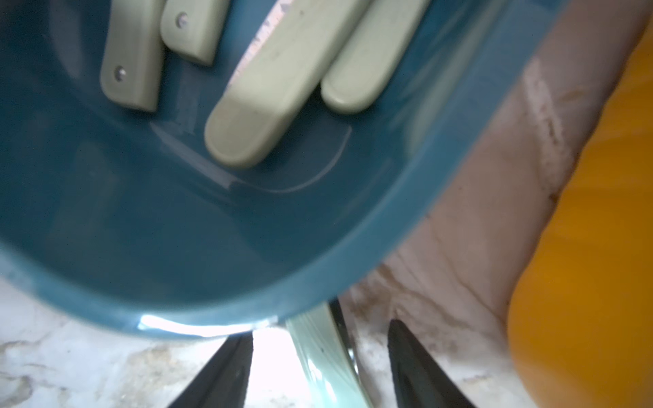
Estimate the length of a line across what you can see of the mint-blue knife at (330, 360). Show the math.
Real span ~ 2.3 cm
Endpoints: (303, 369), (353, 353)
Apparent span = sqrt((353 - 303)**2 + (369 - 353)**2) = 52 px
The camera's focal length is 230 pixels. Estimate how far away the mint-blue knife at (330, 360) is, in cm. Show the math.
Depth = focal length * real span / apparent span = 230 * 2.3 / 52 = 10.2 cm
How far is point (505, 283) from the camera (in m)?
0.09
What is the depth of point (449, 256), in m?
0.09
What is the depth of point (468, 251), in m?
0.09
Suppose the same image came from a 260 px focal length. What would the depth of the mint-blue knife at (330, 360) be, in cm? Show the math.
Depth = focal length * real span / apparent span = 260 * 2.3 / 52 = 11.5 cm
